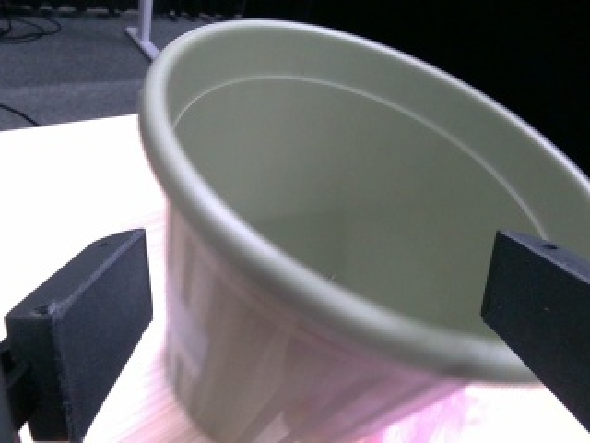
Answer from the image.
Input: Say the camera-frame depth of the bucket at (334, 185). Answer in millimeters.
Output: 275mm
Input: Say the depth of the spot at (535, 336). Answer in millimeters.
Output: 84mm
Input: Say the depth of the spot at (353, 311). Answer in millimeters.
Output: 115mm
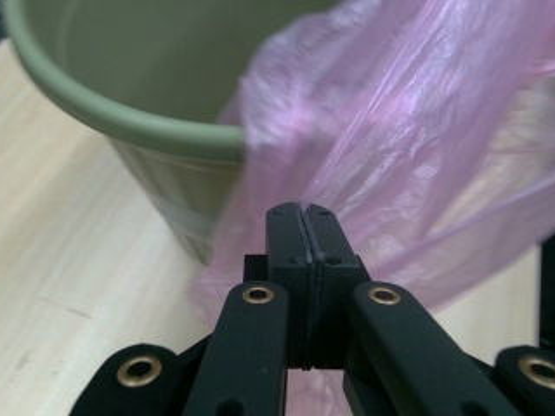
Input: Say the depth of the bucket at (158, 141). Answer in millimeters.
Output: 118mm
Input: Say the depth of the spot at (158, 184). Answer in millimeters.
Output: 177mm
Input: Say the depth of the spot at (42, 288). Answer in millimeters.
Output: 288mm
